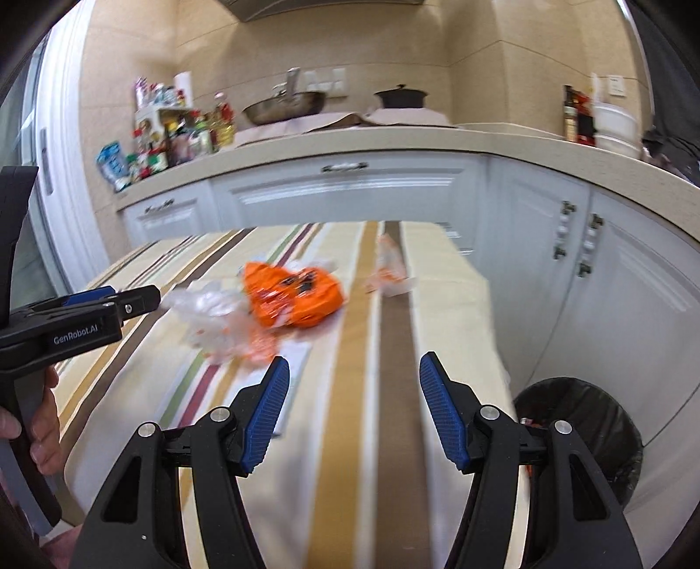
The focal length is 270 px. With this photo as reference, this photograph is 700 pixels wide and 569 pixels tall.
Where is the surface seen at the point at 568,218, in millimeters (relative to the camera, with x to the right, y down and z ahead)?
(391, -139, 360)

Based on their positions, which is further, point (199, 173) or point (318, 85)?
point (318, 85)

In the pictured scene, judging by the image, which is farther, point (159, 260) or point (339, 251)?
point (159, 260)

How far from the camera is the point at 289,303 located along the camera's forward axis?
0.210 m

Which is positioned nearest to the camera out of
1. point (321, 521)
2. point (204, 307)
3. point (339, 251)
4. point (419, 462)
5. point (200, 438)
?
point (200, 438)

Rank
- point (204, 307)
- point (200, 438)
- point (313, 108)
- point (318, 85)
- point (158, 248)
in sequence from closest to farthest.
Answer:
1. point (200, 438)
2. point (204, 307)
3. point (158, 248)
4. point (313, 108)
5. point (318, 85)

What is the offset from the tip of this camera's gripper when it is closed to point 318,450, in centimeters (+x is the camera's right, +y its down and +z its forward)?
(-2.2, 5.3, 0.6)

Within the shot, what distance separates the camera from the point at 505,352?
2.282 feet

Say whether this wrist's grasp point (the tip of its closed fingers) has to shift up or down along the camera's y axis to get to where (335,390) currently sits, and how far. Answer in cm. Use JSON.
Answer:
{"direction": "down", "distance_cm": 2.8}

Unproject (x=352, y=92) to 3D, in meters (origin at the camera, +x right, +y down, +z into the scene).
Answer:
(-0.006, -0.900, 0.948)

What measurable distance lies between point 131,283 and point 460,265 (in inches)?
21.08

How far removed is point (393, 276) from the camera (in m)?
0.230

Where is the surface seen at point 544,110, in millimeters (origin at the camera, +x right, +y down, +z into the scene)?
(646, -621, 568)

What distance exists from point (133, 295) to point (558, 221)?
2.065 feet

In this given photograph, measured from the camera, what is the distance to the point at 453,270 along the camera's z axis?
0.969 feet

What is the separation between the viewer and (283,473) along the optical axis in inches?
4.81

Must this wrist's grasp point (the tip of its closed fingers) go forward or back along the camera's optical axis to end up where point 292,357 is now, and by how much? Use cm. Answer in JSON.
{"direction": "forward", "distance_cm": 7.0}

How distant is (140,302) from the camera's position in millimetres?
132

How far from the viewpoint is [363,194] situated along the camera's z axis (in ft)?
2.256

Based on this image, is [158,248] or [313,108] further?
[313,108]

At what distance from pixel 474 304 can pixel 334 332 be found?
134mm

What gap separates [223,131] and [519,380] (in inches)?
51.16

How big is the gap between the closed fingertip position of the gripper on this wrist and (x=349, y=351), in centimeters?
7.5

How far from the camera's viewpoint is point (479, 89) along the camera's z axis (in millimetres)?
700

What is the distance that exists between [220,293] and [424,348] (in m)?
0.187

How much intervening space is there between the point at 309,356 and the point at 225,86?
1355mm

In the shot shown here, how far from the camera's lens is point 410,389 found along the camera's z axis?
0.168m
